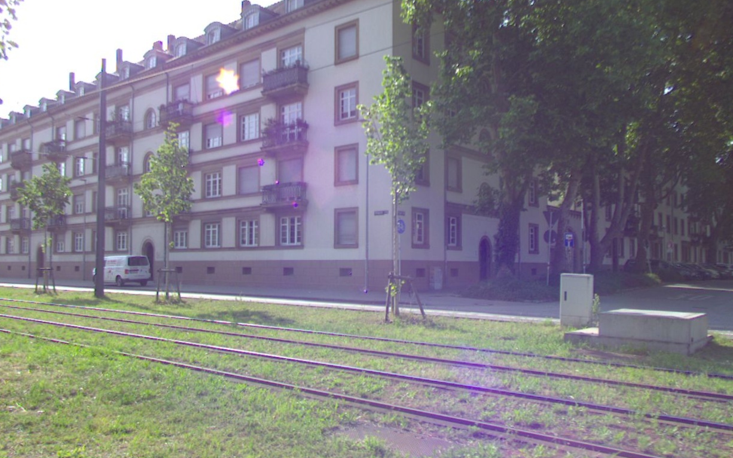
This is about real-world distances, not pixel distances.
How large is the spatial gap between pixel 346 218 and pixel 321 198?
6.33 feet

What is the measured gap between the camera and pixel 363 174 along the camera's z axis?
30.2 meters

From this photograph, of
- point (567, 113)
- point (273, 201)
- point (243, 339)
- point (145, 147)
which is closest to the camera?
point (243, 339)

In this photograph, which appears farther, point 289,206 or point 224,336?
point 289,206

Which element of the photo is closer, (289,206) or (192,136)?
(289,206)

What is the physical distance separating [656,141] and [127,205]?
38.3 m

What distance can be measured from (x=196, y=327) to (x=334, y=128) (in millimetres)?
18950

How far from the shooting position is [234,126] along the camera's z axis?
120 feet

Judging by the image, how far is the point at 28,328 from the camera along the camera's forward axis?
45.2 ft

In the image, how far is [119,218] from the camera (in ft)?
151

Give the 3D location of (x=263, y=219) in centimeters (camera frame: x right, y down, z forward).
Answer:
(-605, -54, 3466)

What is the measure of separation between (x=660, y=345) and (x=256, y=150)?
93.3 feet

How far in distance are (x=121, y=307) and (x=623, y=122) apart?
20.9 meters

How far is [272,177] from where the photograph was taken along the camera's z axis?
112 ft

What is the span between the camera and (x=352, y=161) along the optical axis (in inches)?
1216

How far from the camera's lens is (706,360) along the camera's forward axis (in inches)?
371

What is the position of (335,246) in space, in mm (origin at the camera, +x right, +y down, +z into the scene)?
(-1636, 854, 31058)

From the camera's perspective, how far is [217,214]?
122 ft

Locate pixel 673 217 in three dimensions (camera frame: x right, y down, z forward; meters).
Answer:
(36.54, -1.27, 74.14)

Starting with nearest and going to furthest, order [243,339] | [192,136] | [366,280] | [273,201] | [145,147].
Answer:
[243,339] < [366,280] < [273,201] < [192,136] < [145,147]

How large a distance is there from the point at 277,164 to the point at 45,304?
15414 mm

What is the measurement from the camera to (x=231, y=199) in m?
36.5
